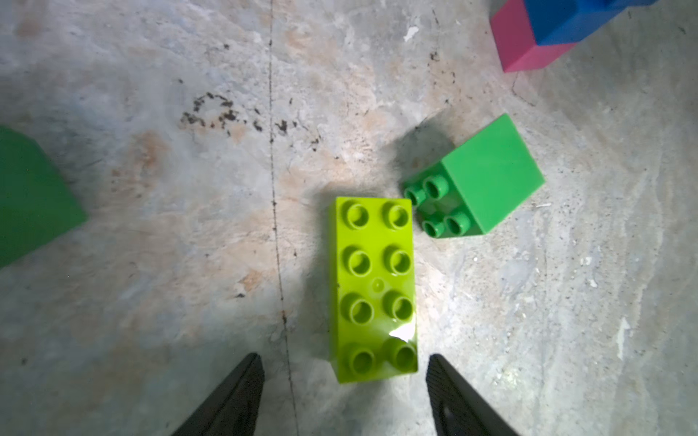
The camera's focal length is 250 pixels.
> Is the green square brick at (480,181) under 4.5 cm wide? Answer yes or no.
yes
> With respect to the lime oblong lego brick at (373,289), is the green square brick at (480,181) on the right or the left as seen in the photo?
right
> Answer up or down. In the frame, which way is the lime oblong lego brick at (373,289) from the green square brick at (480,181)?
down
